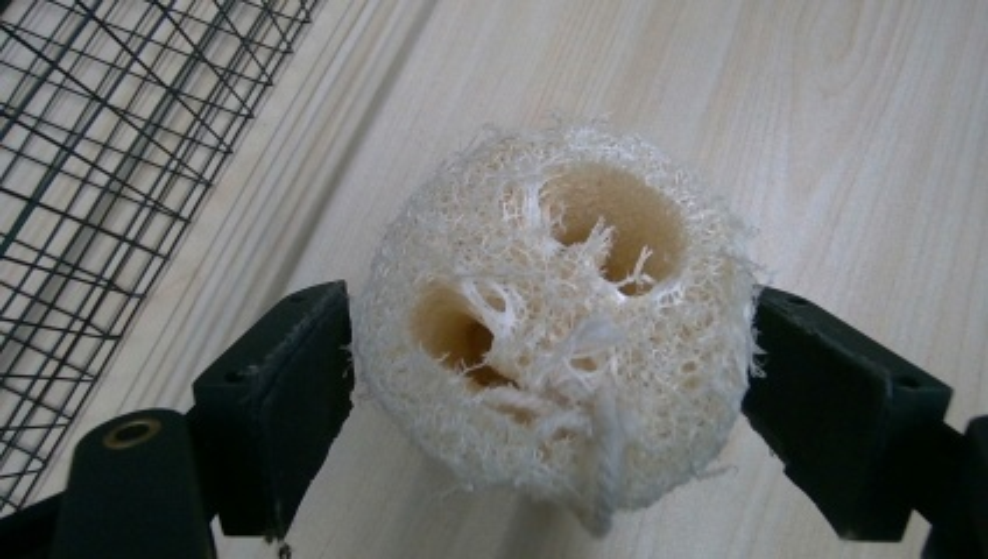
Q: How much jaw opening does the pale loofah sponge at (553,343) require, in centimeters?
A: 6.1cm
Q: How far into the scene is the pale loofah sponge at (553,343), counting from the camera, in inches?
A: 2.9in
